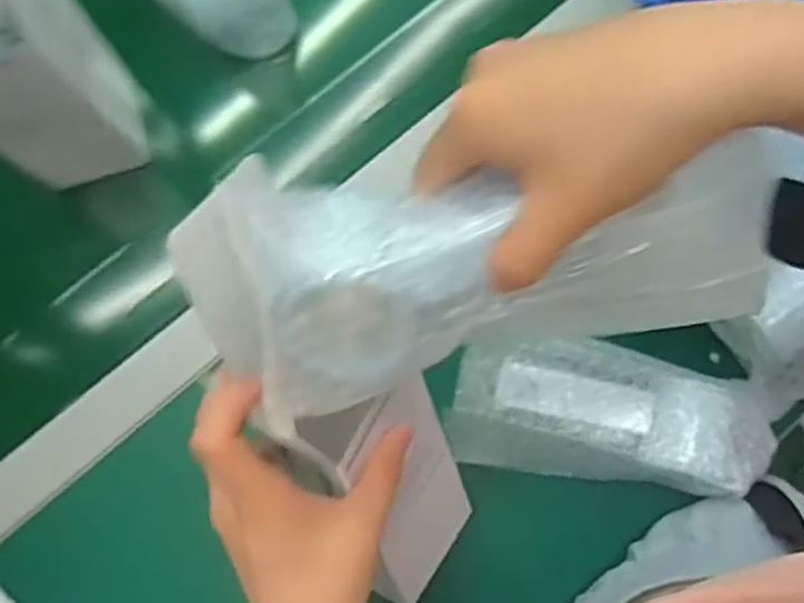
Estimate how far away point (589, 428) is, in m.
0.462
